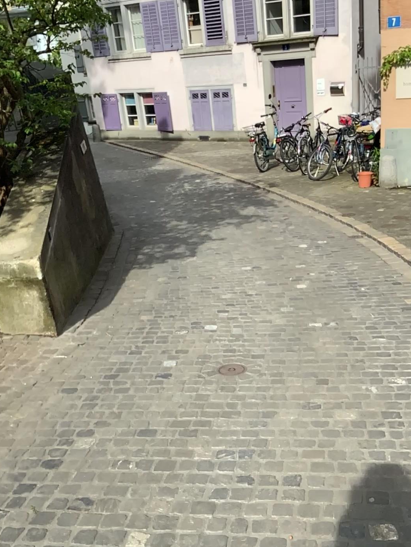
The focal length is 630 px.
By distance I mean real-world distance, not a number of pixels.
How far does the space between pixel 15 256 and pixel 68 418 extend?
1586 mm

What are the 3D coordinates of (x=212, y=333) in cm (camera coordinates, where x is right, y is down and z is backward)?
(5, 42, -444)

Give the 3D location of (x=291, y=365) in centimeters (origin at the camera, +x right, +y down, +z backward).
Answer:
(53, 56, -380)

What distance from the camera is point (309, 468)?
2687mm

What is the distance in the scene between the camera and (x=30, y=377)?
3.88 metres

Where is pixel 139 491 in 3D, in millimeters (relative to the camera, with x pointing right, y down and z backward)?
(-280, 921, -2622)

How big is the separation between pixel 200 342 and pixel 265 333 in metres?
0.46

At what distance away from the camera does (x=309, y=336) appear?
427cm

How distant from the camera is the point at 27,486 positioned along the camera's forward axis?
2.73 meters

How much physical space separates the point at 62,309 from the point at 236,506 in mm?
2630

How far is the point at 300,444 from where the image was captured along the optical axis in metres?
2.88

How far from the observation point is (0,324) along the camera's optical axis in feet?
15.0

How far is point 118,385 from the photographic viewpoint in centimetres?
368

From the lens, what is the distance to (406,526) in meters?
2.25

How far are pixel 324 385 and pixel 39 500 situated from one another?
5.40 ft

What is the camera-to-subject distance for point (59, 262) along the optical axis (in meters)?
4.87
